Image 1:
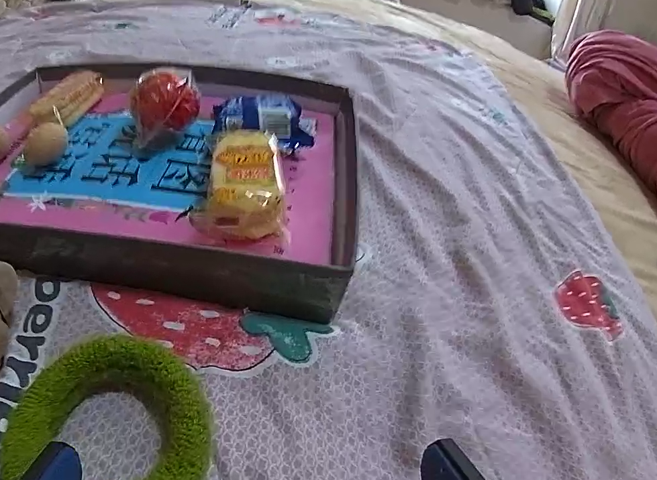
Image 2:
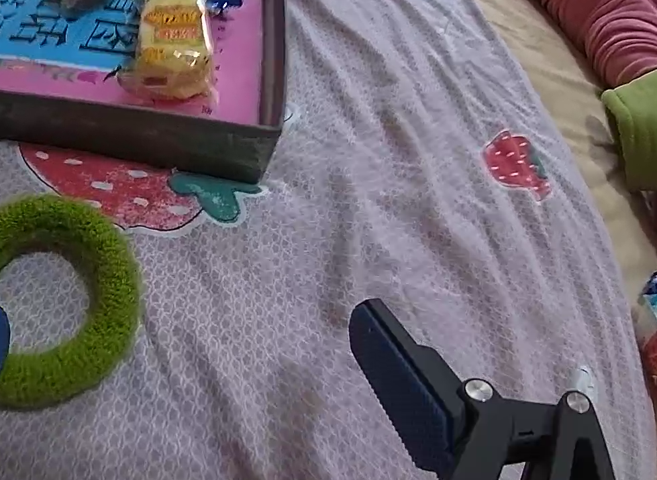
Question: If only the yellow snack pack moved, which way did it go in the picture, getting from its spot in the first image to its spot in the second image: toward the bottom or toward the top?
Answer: Toward the top

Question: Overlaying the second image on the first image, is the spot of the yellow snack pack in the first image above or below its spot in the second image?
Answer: Below

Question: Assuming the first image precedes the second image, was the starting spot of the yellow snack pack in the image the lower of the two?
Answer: Yes

